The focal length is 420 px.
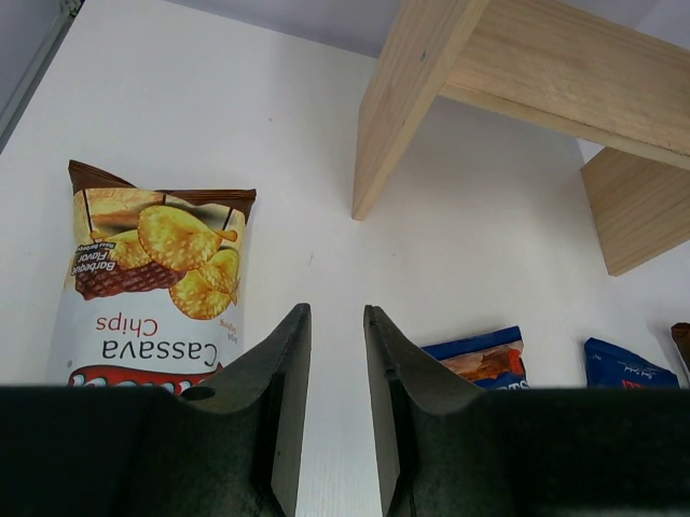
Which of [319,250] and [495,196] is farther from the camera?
[495,196]

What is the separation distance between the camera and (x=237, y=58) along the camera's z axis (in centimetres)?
59.2

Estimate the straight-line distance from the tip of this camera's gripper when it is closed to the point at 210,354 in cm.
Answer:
22.1

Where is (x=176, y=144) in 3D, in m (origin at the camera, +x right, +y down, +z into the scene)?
(-0.203, -0.140, 0.497)

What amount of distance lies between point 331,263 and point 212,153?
19.7cm

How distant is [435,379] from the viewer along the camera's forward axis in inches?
3.24

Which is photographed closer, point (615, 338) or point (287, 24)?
point (615, 338)

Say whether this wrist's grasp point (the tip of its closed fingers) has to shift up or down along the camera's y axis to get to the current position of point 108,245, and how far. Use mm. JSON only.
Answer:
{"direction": "up", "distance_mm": 33}

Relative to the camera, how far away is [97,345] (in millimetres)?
303

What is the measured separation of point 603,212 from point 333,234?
1.390ft

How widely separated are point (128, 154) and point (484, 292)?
0.451 m

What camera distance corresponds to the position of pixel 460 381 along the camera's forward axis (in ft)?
0.273

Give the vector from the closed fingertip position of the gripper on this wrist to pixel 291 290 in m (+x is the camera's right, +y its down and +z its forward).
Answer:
(-0.057, 0.011, 0.303)

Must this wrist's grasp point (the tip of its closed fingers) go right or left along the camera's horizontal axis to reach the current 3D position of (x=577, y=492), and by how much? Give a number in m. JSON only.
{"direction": "right", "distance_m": 0.018}

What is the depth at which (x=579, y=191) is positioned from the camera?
26.26 inches

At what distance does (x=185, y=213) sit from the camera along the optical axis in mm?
378

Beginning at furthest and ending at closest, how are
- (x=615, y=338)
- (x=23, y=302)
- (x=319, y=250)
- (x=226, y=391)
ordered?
1. (x=615, y=338)
2. (x=319, y=250)
3. (x=23, y=302)
4. (x=226, y=391)

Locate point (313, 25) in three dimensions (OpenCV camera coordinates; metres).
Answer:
(-0.051, -0.365, 0.642)

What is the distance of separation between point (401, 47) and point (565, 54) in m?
0.164

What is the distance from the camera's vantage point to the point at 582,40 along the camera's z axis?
440 millimetres

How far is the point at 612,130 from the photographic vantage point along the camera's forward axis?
1.232ft

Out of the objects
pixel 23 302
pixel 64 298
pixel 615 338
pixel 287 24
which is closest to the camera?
pixel 64 298

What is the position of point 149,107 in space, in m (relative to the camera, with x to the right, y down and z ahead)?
(-0.242, -0.191, 0.512)

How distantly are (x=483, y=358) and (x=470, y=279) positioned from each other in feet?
0.366

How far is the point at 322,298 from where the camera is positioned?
1.503 feet

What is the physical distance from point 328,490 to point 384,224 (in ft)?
0.993

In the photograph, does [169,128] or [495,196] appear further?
[495,196]
